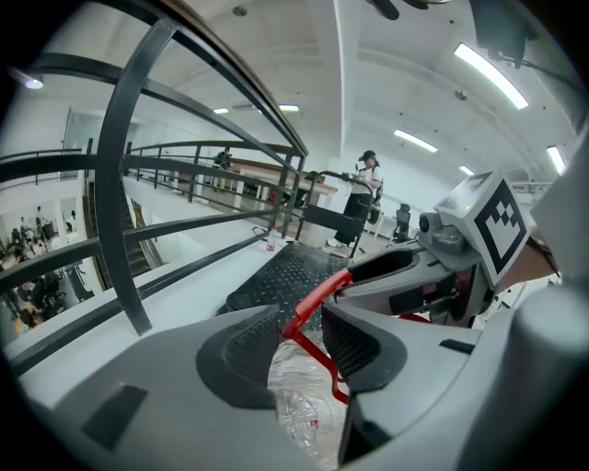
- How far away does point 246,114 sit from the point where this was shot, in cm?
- ~446.4 cm
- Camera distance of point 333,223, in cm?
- ~110.6 cm
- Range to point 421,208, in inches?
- ~161.0 in
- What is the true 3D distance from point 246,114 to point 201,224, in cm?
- ~673.7 cm
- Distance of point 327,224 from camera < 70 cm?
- No
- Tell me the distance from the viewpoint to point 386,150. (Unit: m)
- ~3.873 m
